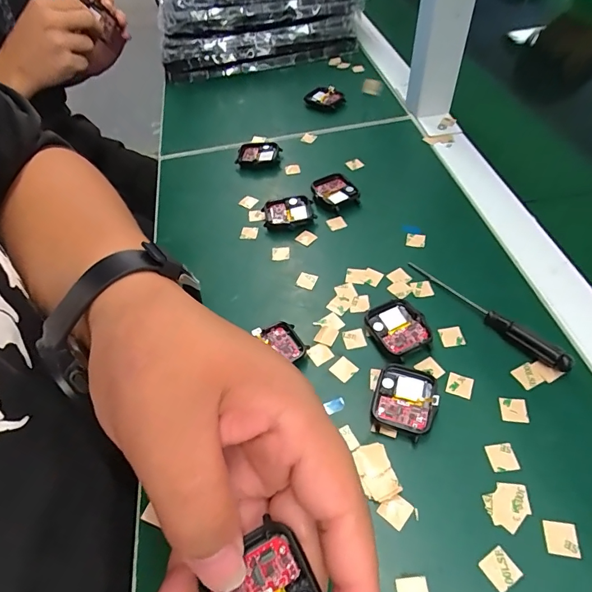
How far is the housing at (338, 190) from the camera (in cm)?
40.1
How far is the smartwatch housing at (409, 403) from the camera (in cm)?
26.5
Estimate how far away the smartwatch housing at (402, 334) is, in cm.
29.9
